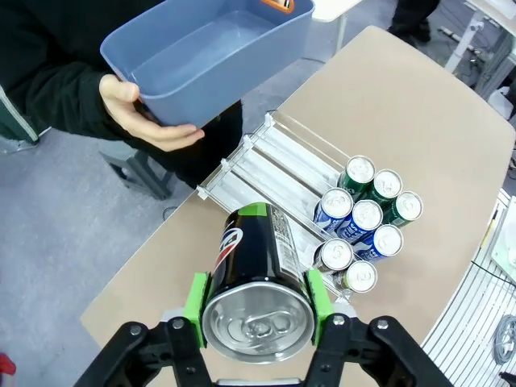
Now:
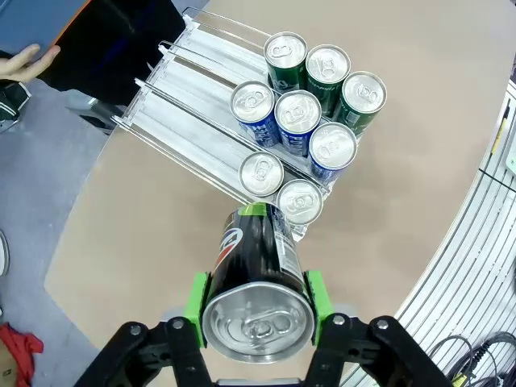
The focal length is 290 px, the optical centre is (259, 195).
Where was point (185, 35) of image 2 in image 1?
[263, 130]
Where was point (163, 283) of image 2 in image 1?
hidden
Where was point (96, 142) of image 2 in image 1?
[115, 191]
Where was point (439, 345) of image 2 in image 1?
out of view
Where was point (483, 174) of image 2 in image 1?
[473, 264]
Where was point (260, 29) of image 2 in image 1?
[324, 137]
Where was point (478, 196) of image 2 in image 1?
[468, 281]
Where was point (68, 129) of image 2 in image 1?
[88, 171]
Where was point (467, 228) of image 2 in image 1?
[457, 306]
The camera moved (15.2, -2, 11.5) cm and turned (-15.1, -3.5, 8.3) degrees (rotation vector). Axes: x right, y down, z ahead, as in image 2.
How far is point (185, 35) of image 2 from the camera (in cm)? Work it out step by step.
Match in image 1: (263, 130)
Lens distortion: too large to triangulate
Depth ≈ 47.7 cm
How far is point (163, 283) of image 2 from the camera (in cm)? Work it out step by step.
Match in image 1: hidden, so can't triangulate
Depth ≈ 46.8 cm
